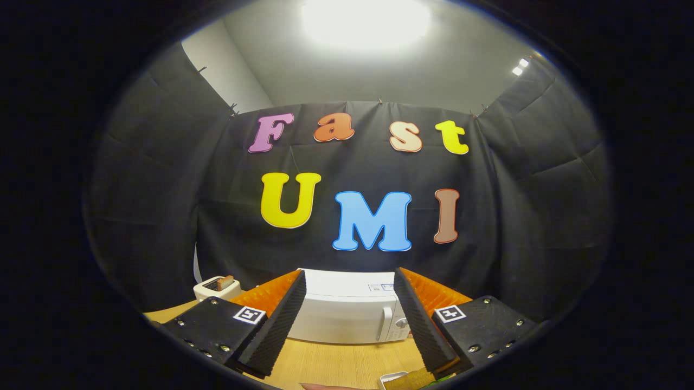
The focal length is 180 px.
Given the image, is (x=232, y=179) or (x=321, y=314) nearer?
(x=321, y=314)

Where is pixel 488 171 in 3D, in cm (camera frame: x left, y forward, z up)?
(-77.5, 77.7, 19.6)

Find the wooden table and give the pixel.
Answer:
[336, 363]

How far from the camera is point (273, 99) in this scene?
2145mm

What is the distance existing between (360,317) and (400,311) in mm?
113

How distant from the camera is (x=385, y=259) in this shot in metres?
0.73

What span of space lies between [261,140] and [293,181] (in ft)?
1.36

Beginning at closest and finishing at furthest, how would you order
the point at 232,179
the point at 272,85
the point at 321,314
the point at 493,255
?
the point at 321,314
the point at 493,255
the point at 232,179
the point at 272,85

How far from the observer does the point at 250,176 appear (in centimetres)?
84.3

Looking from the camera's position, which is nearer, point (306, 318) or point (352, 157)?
point (306, 318)

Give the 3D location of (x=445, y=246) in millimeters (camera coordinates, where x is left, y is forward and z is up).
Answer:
(-451, 747, -243)

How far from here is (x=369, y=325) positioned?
15.62 inches

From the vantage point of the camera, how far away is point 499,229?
662 millimetres

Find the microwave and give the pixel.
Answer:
(347, 314)

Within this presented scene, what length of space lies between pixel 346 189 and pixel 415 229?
14.91 inches

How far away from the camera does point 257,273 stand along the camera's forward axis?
0.74 metres

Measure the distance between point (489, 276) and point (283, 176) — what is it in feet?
4.01

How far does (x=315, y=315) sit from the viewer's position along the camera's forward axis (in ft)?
1.30

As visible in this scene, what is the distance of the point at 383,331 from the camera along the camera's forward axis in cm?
38.1
